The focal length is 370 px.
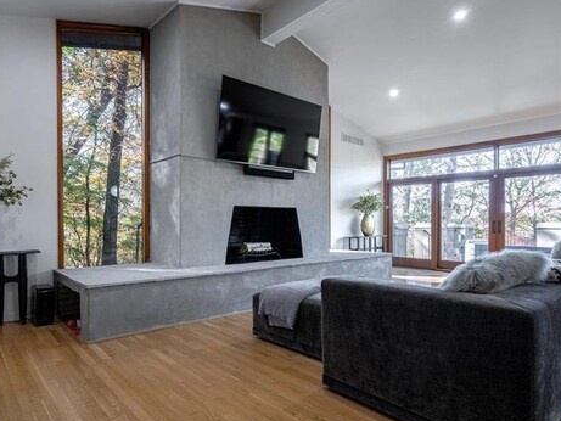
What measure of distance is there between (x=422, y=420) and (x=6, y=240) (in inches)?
160

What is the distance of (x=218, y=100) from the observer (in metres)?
4.46

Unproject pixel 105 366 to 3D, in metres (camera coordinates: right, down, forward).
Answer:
(-1.25, 1.12, 2.58)

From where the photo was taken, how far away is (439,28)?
15.6 ft

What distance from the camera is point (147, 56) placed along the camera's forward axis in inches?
187

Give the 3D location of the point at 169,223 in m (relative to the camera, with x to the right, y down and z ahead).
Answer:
(-1.28, 0.15, 4.27)

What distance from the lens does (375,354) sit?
6.25 feet

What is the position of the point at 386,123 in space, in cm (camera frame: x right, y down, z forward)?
(215, -176, 760)

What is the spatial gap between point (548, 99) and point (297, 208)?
14.2 ft

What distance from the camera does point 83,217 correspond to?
4254mm

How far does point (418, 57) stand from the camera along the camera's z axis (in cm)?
539

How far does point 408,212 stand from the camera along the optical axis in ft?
26.6

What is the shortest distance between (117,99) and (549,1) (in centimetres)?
500

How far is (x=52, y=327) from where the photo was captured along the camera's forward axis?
3543 millimetres

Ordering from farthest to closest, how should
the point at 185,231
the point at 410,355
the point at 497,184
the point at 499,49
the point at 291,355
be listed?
the point at 497,184
the point at 499,49
the point at 185,231
the point at 291,355
the point at 410,355

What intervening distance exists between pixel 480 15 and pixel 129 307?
5005 millimetres

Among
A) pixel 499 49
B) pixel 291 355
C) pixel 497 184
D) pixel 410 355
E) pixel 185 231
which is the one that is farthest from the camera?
pixel 497 184

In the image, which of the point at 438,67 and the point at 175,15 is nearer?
the point at 175,15

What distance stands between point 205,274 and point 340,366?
2015 millimetres

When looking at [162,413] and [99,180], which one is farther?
[99,180]

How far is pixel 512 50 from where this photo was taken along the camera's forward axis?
491 cm

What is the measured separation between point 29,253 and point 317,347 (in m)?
3.07
